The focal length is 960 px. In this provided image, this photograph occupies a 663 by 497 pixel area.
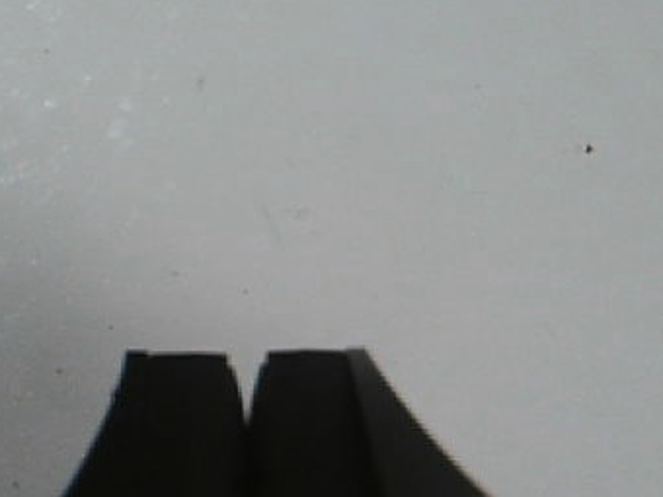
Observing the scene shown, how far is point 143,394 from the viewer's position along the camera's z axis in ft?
0.33

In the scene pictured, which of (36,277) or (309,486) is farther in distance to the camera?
(36,277)

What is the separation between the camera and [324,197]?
35.0 cm

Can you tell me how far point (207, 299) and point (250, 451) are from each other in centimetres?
23.2

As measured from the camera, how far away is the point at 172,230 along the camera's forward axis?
33.4cm

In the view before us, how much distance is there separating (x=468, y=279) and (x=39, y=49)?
178mm

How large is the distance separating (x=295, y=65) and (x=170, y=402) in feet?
0.91

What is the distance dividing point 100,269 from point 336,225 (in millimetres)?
86

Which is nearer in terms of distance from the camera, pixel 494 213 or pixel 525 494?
pixel 525 494

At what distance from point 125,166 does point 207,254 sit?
4.3 centimetres

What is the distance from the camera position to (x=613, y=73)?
15.51 inches

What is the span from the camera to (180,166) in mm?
341

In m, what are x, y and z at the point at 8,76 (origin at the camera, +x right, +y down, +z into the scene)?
(-0.117, -0.062, 0.337)

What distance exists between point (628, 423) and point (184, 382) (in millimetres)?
276

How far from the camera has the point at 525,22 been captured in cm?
39.3

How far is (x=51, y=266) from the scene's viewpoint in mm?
320

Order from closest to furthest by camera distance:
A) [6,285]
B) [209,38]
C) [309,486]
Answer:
[309,486] < [6,285] < [209,38]

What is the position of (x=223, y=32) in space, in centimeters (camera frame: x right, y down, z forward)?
(-4.1, -8.3, 36.2)

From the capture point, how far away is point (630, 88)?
0.39 m

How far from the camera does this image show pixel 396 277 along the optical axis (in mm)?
347

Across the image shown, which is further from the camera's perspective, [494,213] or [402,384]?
[494,213]

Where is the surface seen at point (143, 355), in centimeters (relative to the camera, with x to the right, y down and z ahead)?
(-2.2, 1.2, 11.1)

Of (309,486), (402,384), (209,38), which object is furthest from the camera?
(209,38)
